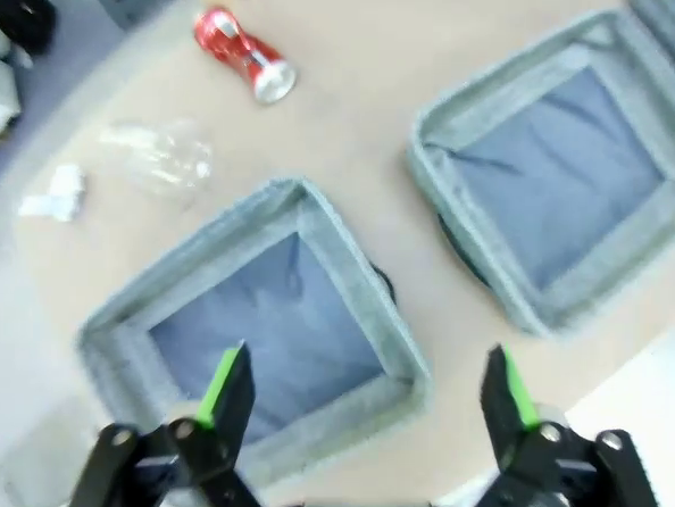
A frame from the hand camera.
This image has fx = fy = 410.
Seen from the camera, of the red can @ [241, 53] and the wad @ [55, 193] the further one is the wad.
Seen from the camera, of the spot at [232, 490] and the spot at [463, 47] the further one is the spot at [463, 47].
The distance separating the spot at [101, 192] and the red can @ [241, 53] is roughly 0.24 m.
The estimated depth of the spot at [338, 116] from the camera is 0.40 m.
